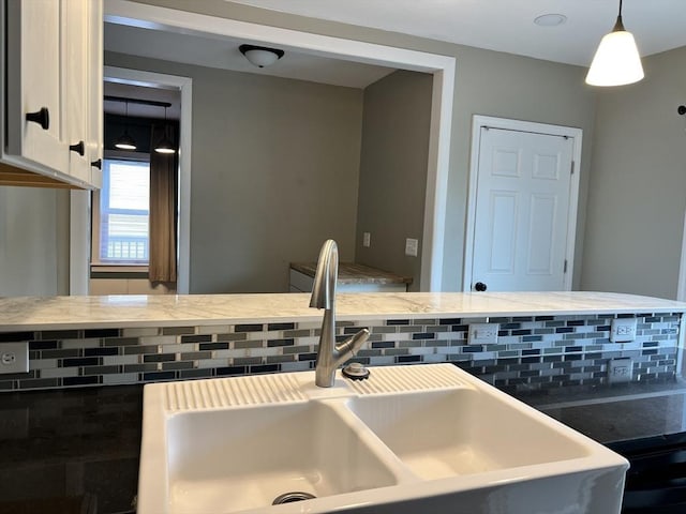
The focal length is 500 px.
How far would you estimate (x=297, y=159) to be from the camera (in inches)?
165

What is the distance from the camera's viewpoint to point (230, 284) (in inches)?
160

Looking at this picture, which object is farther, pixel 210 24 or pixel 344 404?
pixel 210 24

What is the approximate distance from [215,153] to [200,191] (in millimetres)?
319

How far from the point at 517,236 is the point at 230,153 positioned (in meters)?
2.27

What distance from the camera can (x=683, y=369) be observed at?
1.71 m

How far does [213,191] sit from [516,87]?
2.35m

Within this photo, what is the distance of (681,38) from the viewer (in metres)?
2.88

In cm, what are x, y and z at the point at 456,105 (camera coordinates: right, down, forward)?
(73, -98, 325)

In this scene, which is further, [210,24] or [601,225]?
[601,225]

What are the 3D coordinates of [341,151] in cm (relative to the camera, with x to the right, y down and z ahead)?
(-1, -91, 432)

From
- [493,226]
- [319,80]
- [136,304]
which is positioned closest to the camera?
[136,304]

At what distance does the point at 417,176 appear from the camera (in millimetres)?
3482

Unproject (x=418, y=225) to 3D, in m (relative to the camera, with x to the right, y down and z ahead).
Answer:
(0.52, -0.22, 3.45)

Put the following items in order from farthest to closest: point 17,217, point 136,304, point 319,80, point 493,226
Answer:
point 319,80 > point 493,226 > point 17,217 > point 136,304

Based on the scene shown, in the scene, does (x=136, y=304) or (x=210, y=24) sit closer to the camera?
(x=136, y=304)

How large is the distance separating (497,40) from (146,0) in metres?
2.05

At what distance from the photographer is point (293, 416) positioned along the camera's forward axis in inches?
43.1

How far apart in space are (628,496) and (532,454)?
22cm

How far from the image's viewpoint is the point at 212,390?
1143 mm

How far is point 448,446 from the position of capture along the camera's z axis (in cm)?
125

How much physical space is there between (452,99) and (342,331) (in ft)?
7.49

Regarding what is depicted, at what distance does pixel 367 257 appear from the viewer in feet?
13.9
